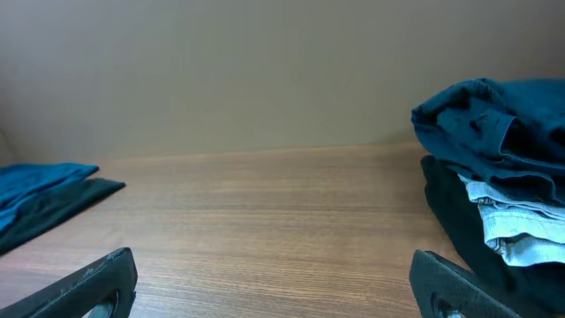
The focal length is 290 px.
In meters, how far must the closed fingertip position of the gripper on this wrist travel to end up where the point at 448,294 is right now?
0.049

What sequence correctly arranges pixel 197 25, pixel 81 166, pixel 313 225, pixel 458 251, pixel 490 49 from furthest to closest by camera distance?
1. pixel 81 166
2. pixel 197 25
3. pixel 490 49
4. pixel 313 225
5. pixel 458 251

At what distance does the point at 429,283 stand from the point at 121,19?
2.374ft

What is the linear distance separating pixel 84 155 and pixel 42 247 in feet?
1.396

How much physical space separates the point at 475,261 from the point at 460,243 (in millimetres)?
29

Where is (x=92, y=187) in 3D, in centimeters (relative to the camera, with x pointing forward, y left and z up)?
(61.1, 40.3, -6.4)

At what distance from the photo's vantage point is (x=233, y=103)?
63.6cm

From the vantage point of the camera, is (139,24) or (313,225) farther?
(139,24)

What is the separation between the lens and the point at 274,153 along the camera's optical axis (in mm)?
643

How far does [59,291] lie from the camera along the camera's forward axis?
0.207ft

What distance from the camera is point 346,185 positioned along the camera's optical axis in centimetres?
47.4

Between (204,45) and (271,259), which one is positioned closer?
(271,259)

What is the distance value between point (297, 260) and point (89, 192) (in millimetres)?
490

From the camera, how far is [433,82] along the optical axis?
0.523 m

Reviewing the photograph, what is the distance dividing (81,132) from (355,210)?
76.3 cm

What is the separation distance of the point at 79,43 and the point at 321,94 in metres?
0.566

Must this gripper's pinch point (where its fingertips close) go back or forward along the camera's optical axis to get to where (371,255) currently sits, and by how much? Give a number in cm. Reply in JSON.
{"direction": "forward", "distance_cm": 23.9}

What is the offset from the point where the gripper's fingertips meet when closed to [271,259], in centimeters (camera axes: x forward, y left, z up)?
(26.1, 1.0, -9.1)

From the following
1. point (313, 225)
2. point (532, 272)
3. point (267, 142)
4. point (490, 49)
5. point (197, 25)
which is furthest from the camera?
point (267, 142)

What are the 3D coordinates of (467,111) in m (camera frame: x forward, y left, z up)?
(0.340, -0.225, 0.055)

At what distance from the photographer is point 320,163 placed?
56.2cm

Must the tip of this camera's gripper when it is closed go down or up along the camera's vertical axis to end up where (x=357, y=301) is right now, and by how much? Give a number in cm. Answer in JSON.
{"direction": "down", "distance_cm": 10.8}

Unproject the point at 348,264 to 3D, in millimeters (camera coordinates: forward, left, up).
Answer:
(327, -78, -122)

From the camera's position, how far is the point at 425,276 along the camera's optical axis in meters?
0.088

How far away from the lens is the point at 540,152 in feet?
0.883

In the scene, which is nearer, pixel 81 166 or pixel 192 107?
pixel 192 107

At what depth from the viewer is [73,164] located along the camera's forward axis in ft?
2.506
